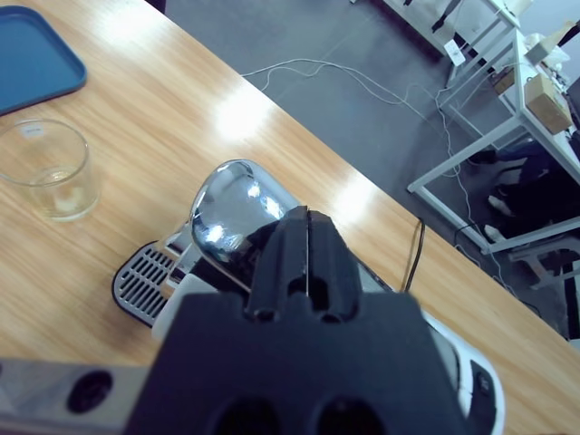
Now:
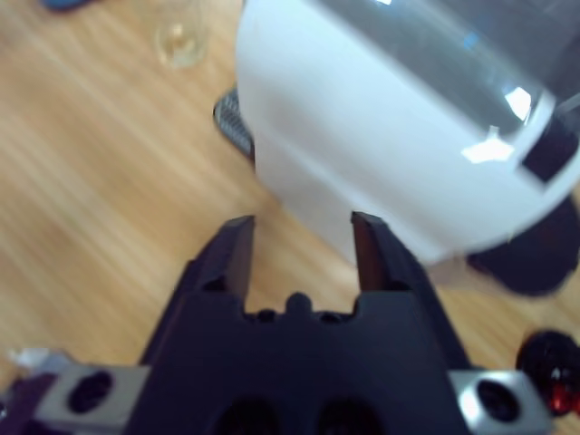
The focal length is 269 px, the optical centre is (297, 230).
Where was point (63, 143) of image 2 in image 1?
out of view
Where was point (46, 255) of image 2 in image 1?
out of view
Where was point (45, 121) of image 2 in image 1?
out of view
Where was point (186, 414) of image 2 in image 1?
on the gripper
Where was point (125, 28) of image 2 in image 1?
out of view
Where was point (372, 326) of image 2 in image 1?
on the gripper
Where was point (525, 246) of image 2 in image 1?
out of view
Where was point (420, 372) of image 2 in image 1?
on the gripper
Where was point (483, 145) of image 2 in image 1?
out of view
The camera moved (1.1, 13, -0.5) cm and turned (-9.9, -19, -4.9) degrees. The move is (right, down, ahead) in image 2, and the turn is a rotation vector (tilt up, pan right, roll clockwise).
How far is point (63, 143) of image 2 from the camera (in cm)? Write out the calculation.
Same point in image 1: out of view, so can't triangulate
Depth by eye ≈ 30.7 cm
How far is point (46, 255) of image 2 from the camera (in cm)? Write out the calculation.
Same point in image 1: out of view, so can't triangulate
Depth by eye ≈ 28.1 cm
